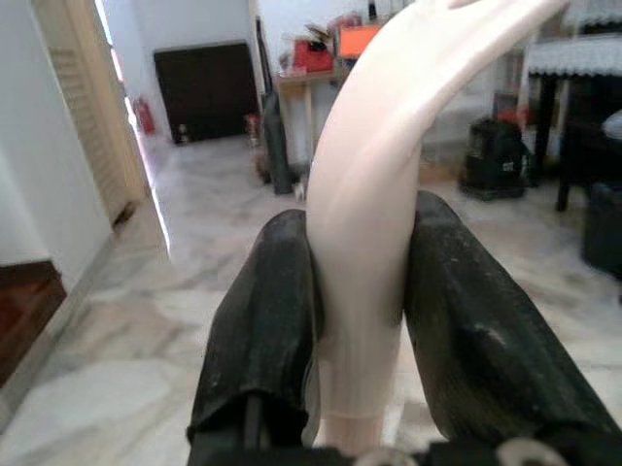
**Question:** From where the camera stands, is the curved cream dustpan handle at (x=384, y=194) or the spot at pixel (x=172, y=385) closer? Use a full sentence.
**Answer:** The curved cream dustpan handle at (x=384, y=194) and the spot at pixel (x=172, y=385) differ in depth, and the closer of them is the curved cream dustpan handle at (x=384, y=194).

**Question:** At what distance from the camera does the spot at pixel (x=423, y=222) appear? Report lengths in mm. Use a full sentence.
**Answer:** In camera coordinates, the spot at pixel (x=423, y=222) has a depth of 80 millimetres.

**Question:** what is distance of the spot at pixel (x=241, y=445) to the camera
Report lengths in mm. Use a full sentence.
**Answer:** The picture puts the spot at pixel (x=241, y=445) at a depth of 74 millimetres.

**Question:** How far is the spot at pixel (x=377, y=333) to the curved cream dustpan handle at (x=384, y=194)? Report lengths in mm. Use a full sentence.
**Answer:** The segment joining the spot at pixel (x=377, y=333) and the curved cream dustpan handle at (x=384, y=194) has a length of 33 millimetres.

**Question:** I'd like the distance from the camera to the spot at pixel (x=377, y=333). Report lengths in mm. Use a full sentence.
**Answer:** In camera coordinates, the spot at pixel (x=377, y=333) has a depth of 83 millimetres.

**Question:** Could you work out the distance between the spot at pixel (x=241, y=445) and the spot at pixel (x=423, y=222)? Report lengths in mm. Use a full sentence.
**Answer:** A string stretched from the spot at pixel (x=241, y=445) to the spot at pixel (x=423, y=222) would measure 56 millimetres.

